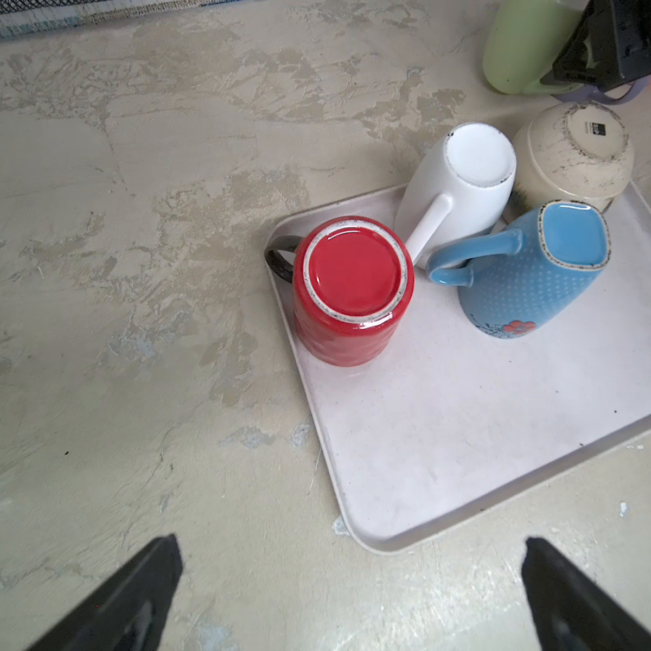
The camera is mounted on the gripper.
Which half of the photo could you skip when looking for the part of the tray at (467, 414), right or left?
[1] right
[2] left
=> 2
Sweeping your eyes across from the right edge, would the light green mug at (532, 28) be seen after or before the midpoint?
[1] after
[2] before
=> 2
If the gripper ignored the item closer to the image's bottom edge, which of the light green mug at (532, 28) or the cream mug at (572, 145) would it pick?
[1] the light green mug
[2] the cream mug
=> 1
Suppose a toy car drives from the tray at (467, 414) straight to the photo's left side. Does it have to cross the middle of the photo?
[1] no
[2] yes
=> 2
